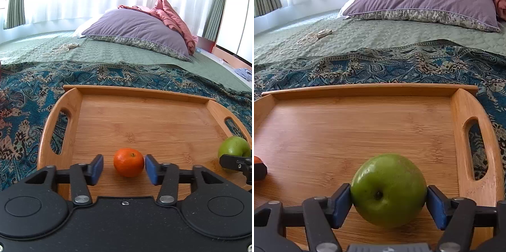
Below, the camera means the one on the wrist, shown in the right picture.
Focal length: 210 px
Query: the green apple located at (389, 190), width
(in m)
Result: Roughly 0.046 m.
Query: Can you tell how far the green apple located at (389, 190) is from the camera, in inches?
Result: I'd estimate 4.6 in.
